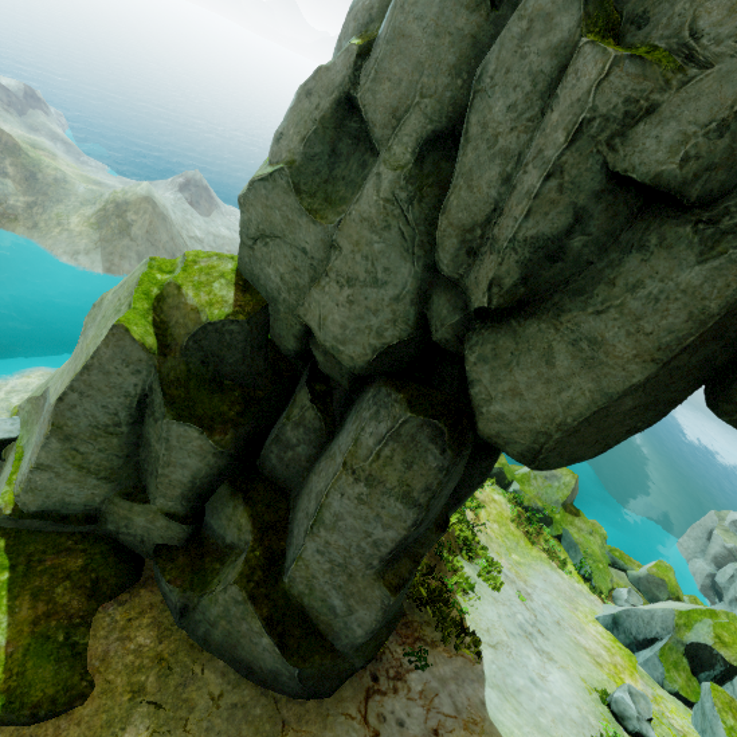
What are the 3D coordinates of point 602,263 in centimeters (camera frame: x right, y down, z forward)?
(262, -118, 486)

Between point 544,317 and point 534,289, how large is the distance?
1.38ft

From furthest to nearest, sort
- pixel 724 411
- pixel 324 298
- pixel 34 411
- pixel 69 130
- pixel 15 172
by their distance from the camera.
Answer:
pixel 69 130, pixel 15 172, pixel 34 411, pixel 324 298, pixel 724 411

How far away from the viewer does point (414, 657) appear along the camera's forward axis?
10473mm

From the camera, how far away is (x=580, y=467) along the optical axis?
4817cm

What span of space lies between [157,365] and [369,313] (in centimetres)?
442

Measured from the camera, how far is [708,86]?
3.61 meters

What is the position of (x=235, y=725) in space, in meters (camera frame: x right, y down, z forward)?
(-2.58, 6.91, 8.42)

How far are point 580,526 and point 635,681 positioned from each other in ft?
32.4

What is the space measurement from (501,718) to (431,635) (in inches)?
85.4

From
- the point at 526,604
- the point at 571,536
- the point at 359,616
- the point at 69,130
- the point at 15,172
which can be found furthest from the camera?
the point at 69,130

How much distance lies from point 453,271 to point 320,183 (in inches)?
110

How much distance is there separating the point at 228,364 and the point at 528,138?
7.16m

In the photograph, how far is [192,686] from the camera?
28.2ft

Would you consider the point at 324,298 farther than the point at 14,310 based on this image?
No

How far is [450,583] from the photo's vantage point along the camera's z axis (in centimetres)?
1327

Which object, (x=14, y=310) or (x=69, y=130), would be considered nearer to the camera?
(x=14, y=310)

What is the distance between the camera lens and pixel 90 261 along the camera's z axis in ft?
115

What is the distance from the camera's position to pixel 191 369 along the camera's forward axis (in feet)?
29.2

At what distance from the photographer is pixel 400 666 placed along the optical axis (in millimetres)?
10208

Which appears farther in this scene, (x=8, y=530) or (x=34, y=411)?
(x=34, y=411)

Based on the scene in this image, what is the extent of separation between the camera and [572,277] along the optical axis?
5.05 meters

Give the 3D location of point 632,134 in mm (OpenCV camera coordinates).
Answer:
(2436, -2161, 3974)
